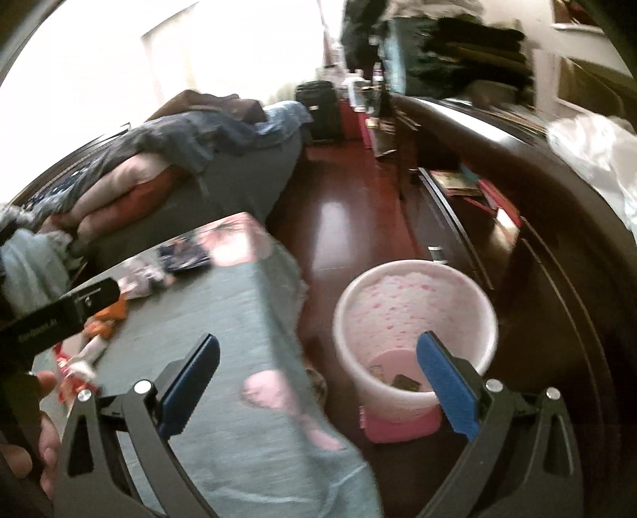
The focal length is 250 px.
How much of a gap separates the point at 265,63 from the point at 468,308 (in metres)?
3.144

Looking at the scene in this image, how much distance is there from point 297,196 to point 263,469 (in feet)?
5.402

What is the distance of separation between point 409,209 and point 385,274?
86.8 cm

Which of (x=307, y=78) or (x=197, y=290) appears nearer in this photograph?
(x=197, y=290)

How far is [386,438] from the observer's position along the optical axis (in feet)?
1.314

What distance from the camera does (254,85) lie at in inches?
90.49

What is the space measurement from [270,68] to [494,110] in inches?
111.31

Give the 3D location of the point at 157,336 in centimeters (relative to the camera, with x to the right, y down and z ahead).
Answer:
(-18.7, 8.3, 22.9)

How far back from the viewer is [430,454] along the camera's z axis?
418 mm

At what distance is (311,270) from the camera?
1085mm

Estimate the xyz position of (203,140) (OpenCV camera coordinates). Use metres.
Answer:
(-0.330, -0.353, 0.575)

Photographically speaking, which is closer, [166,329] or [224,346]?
[224,346]

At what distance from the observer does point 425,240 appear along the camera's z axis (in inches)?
34.05

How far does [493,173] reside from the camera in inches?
11.90

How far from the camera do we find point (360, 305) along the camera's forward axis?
1.227 ft

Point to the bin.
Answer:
[414, 331]

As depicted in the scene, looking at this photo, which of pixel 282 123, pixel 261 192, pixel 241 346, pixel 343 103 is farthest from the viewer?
pixel 343 103

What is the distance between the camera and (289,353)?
0.221 m
